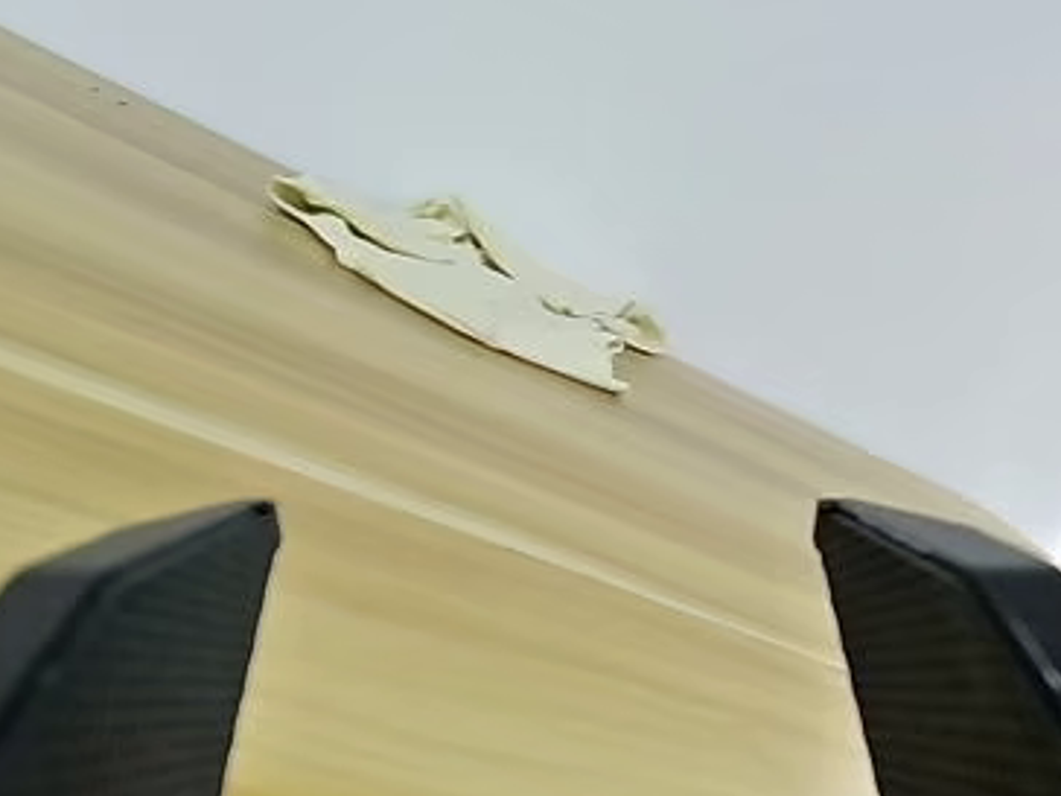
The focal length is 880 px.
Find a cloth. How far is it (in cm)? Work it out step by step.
Pixel: (432, 255)
Opposite edges: (296, 175), (617, 353)
Span in the image = √((617 - 296)² + (353 - 175)²) = 367 px
Real span ≈ 23.7 cm
Depth = focal length · real span / span in the image = 880 · 23.7 / 367 = 56.8 cm
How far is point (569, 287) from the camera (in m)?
0.623
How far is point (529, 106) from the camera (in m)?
0.574
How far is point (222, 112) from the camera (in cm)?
55.2
